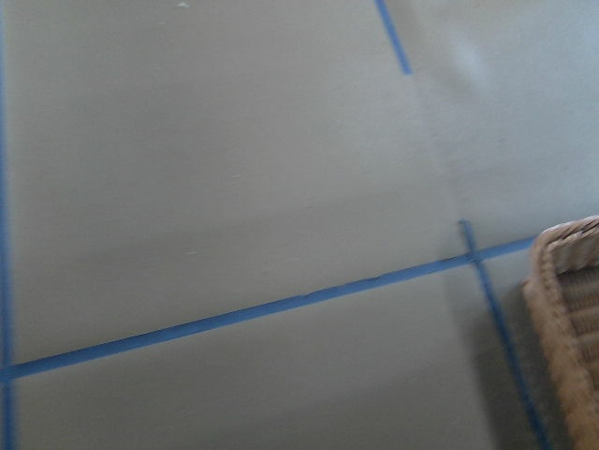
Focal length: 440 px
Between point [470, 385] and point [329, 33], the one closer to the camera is point [470, 385].
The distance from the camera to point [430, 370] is 36.7 cm.
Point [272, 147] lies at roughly 42.5 cm from the camera.
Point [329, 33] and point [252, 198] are 21.7 cm apart.
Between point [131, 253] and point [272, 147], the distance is 16.3 cm.
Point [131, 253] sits 37.2 cm from the camera.
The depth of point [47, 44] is 42.6 cm.
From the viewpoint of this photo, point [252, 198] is 40.4 cm away.
